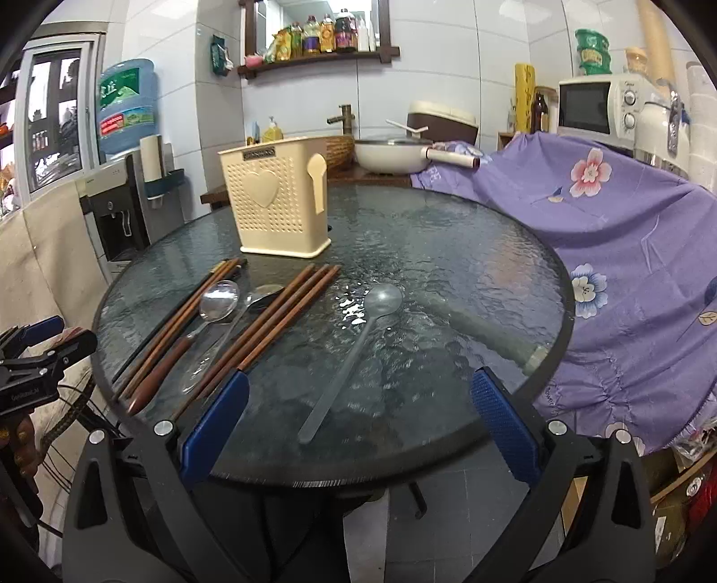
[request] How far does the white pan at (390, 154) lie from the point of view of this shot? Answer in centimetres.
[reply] 82.4
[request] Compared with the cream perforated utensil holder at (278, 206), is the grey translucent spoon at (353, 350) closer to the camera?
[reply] yes
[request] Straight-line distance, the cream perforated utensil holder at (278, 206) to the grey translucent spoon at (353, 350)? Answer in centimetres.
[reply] 21.9
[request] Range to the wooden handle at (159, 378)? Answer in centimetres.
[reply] 18.0
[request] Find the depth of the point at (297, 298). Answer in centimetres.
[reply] 27.5
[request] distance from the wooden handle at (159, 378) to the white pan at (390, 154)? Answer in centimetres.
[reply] 86.8
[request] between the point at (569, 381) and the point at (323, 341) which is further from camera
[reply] point at (569, 381)
